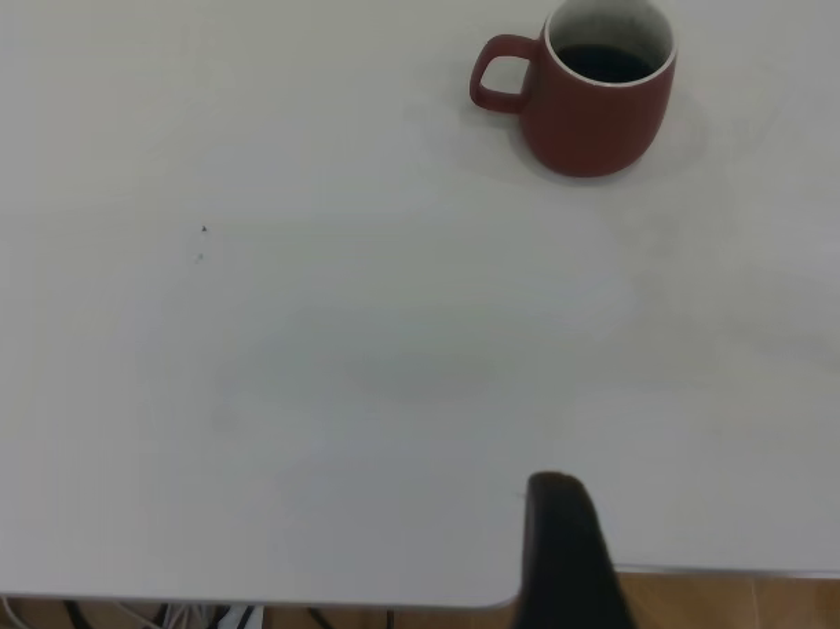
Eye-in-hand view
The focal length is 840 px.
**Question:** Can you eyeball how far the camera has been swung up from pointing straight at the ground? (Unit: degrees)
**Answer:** 28

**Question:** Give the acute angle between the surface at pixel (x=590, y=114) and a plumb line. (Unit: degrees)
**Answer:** 0

